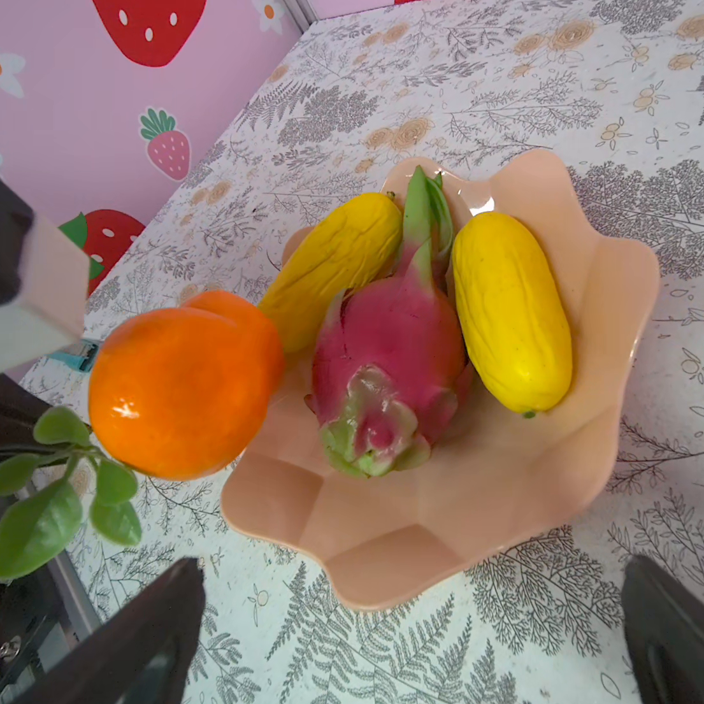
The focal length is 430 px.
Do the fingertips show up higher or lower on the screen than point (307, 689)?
Higher.
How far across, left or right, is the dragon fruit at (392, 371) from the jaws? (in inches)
0.3 inches to the left.
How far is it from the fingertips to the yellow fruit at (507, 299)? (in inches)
5.4 inches.
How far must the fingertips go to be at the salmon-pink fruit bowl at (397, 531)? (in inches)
5.1 inches.
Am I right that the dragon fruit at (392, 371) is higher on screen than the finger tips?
Yes.
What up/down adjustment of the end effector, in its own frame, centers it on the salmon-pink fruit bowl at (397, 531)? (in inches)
3.6 inches down.
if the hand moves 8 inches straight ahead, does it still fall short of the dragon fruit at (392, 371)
No.
